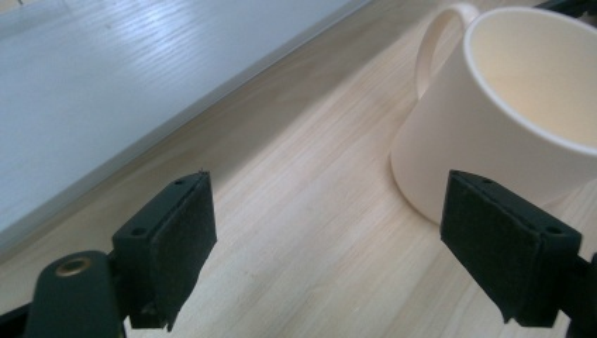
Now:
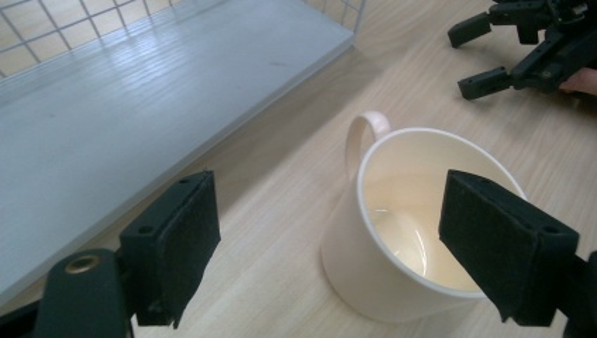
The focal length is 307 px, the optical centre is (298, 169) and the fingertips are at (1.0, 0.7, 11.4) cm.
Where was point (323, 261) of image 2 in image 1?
[393, 173]
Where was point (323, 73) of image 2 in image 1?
[376, 4]
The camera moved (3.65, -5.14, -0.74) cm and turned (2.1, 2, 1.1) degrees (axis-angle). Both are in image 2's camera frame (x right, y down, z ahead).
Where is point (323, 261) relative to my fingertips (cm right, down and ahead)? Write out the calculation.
Match in image 1: (393, 173)
Lens distortion: small
With the camera's turn undone = (393, 173) rotated by (-2.1, -2, -1.1) degrees = (382, 182)
Shift in y = 182 − 261 = -79 px
Pixels from centre = 182 − 169 = 13 px
Depth = (focal length × move down − pixels from centre × move ahead) / shift = (307 × (-5.14) − 13 × (-0.74)) / (-79) = (-1577.98 − (-9.62)) / (-79) = -1568.36 / (-79) = 19.9 cm
Right of the camera = (x − centre x) × depth / focal length = (323 − 298) × 19.9 / 307 = 1.6 cm
Down from the camera = (y − centre y) × depth / focal length = (261 − 169) × 19.9 / 307 = 6.0 cm
Offset = (right, down, depth) − fingertips = (1.6, 6.0, 19.9) − (1.0, 0.7, 11.4) = (0.6, 5.3, 8.5) cm
If I closed now, would that point be between the fingertips? no
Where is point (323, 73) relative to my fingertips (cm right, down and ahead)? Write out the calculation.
Match in image 1: (376, 4)
Lens distortion: small
With the camera's turn undone = (376, 4) rotated by (-2.1, -2, -1.1) degrees = (360, 18)
Shift in y = 18 − 73 = -55 px
Pixels from centre = 18 − 169 = -151 px
Depth = (focal length × move down − pixels from centre × move ahead) / shift = (307 × (-5.14) − (-151) × (-0.74)) / (-55) = (-1577.98 − 111.74) / (-55) = -1689.72 / (-55) = 30.7 cm
Right of the camera = (x − centre x) × depth / focal length = (323 − 298) × 30.7 / 307 = 2.5 cm
Down from the camera = (y − centre y) × depth / focal length = (73 − 169) × 30.7 / 307 = -9.6 cm
Offset = (right, down, depth) − fingertips = (2.5, -9.6, 30.7) − (1.0, 0.7, 11.4) = (1.5, -10.3, 19.3) cm
If I closed now, would that point be between the fingertips? no
